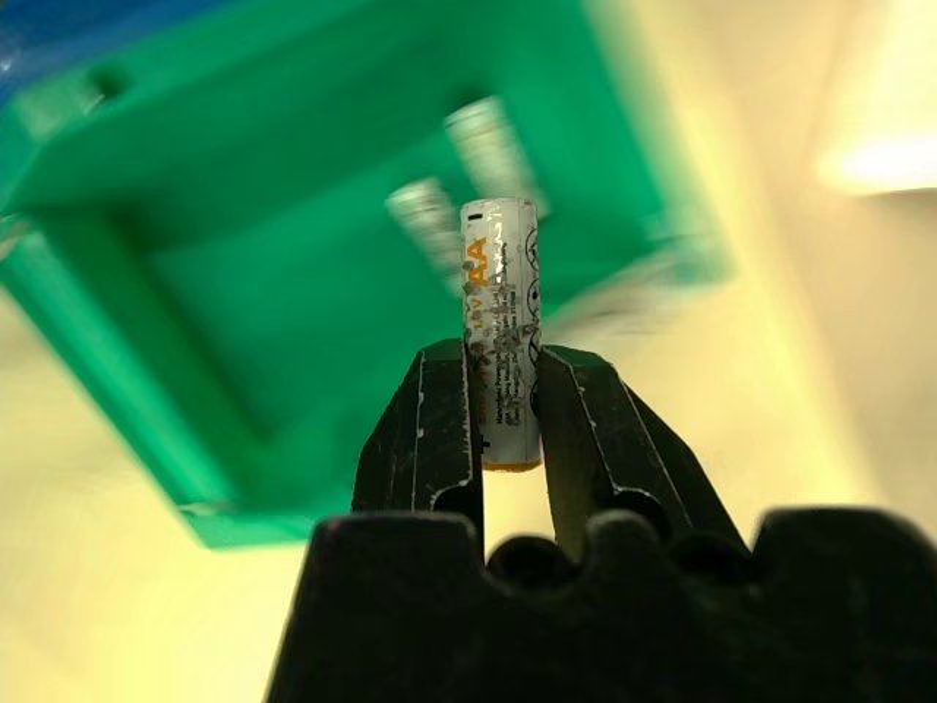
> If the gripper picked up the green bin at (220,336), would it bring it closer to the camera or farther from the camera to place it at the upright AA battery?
closer
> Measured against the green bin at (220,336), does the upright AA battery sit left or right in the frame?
right
